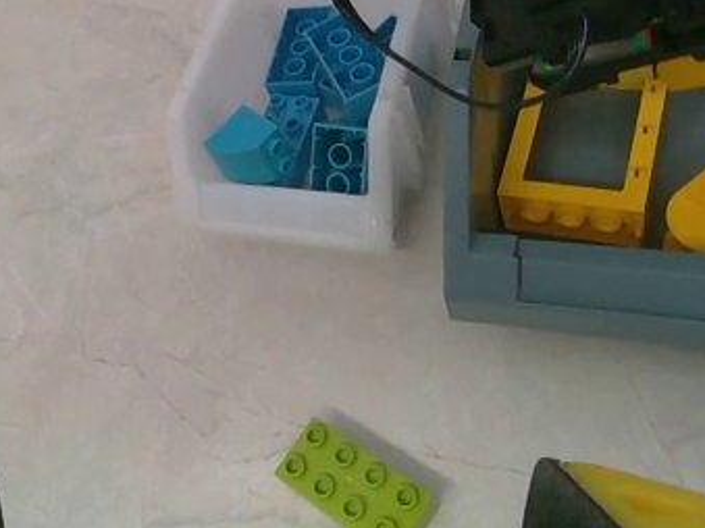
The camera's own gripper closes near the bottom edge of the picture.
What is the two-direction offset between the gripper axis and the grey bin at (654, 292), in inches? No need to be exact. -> Right 6 in / down 4 in.
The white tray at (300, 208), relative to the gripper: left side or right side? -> Right.
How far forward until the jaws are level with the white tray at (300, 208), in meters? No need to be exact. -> About 0.30 m.
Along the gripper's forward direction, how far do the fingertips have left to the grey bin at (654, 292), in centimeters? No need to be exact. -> About 20 cm.
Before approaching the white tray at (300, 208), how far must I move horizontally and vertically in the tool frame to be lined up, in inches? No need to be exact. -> Right 1 in / down 4 in.
